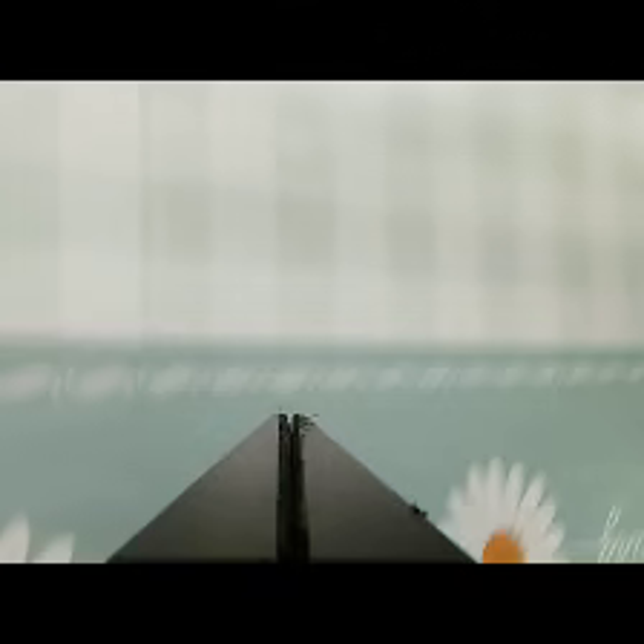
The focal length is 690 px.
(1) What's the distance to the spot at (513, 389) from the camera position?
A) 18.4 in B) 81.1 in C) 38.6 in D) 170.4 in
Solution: A
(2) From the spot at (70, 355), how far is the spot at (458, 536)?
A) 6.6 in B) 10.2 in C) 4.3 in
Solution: B
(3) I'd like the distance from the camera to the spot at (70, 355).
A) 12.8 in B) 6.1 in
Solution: A
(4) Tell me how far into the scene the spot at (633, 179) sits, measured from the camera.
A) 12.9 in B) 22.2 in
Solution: B
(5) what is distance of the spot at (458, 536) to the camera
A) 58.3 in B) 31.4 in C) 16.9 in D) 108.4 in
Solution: C
